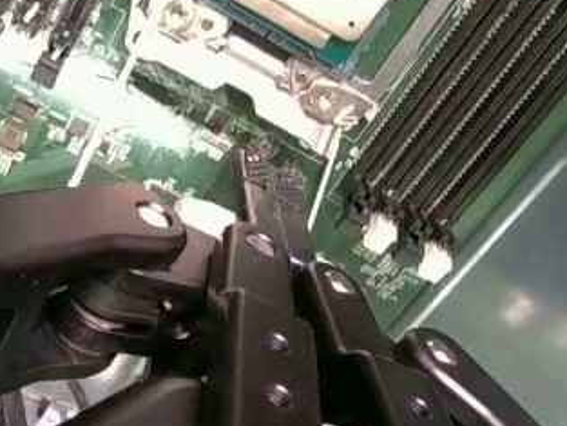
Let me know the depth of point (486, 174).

8.7in

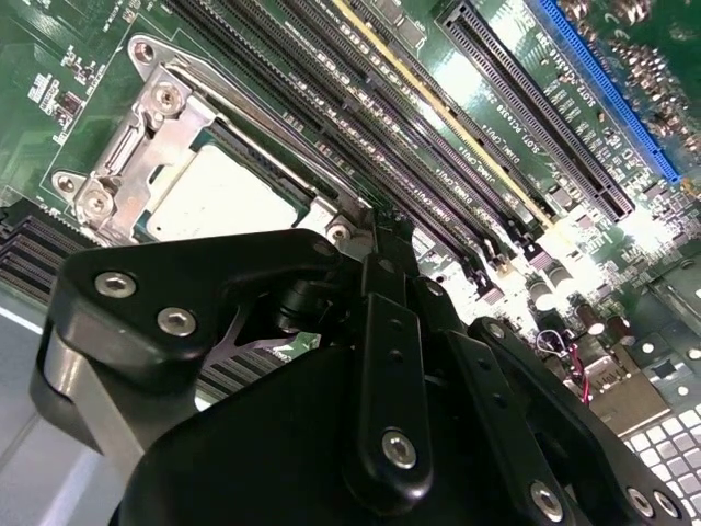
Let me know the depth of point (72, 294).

2.7in

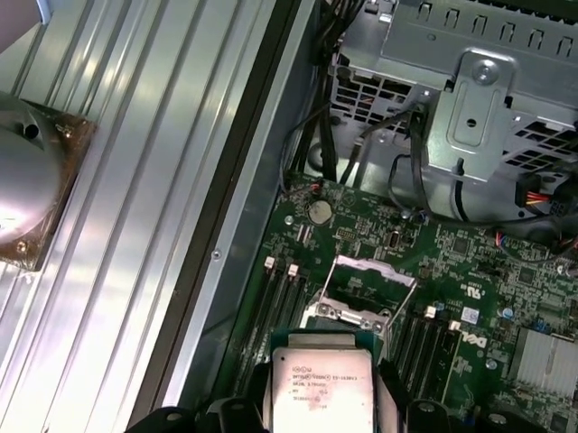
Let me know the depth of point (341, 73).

10.1in

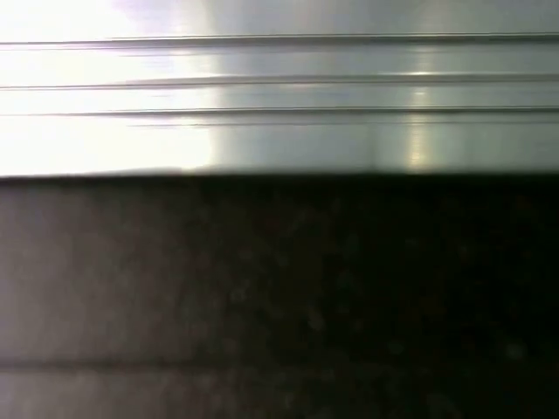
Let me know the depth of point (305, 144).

7.2in

